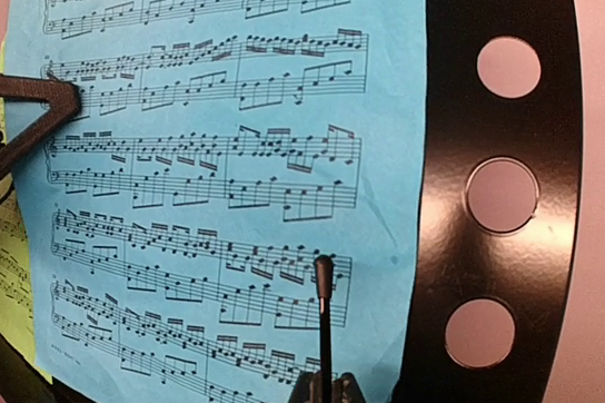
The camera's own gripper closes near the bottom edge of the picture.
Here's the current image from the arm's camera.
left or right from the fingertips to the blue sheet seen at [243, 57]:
left
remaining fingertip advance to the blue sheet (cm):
9
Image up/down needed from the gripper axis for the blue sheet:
up
